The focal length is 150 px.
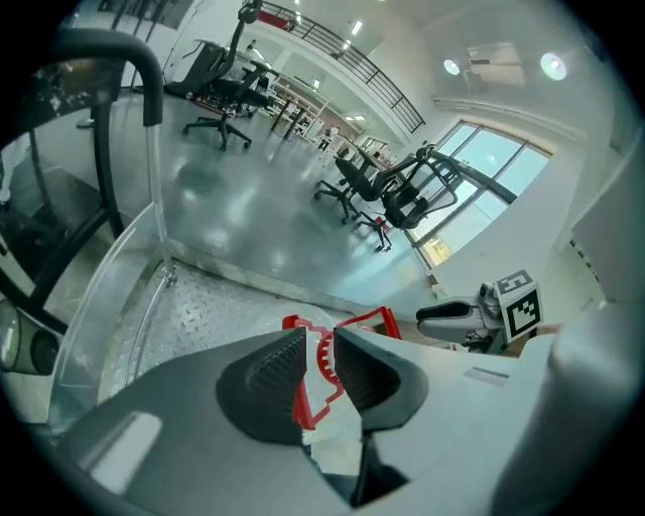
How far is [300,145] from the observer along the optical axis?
3105 millimetres

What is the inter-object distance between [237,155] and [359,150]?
3.480 ft

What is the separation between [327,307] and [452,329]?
0.755 metres

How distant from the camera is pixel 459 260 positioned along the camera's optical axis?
246.0 centimetres

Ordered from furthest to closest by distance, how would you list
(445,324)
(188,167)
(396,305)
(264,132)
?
(264,132) > (396,305) > (188,167) > (445,324)

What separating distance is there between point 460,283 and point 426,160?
253.1cm

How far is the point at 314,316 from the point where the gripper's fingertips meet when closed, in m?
0.732

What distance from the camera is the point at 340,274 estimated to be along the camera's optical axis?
0.967 m

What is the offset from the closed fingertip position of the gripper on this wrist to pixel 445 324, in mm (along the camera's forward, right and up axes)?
(67, 175, -47)

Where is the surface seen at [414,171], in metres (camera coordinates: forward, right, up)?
(1.193, 0.874, 0.788)

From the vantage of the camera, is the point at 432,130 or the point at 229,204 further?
the point at 432,130

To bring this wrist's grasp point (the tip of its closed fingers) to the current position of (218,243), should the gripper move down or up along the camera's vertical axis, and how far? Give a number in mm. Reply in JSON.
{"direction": "up", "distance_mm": 106}

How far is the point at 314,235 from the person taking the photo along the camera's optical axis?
1.065 metres

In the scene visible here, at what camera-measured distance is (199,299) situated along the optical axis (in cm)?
49.0

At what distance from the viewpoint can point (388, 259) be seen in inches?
70.50

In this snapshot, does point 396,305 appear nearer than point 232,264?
No

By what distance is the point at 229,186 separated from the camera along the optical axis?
809 mm

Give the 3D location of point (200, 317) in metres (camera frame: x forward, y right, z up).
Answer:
(0.457, -0.449, -0.231)

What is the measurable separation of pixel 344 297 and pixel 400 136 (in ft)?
21.773

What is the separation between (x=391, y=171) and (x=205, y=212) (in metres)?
1.488

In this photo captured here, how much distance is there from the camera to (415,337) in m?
1.278

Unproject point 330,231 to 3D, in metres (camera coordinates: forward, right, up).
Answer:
(1.248, 0.073, 0.204)

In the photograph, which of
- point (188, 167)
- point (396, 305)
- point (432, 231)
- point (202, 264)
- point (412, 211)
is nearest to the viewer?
point (202, 264)

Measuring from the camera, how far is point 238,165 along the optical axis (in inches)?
39.69

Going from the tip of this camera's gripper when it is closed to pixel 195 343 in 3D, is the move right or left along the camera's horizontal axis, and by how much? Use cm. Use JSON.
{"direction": "left", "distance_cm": 44.5}

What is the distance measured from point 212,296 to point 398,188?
1.735 meters

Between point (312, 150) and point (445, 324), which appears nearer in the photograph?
point (445, 324)
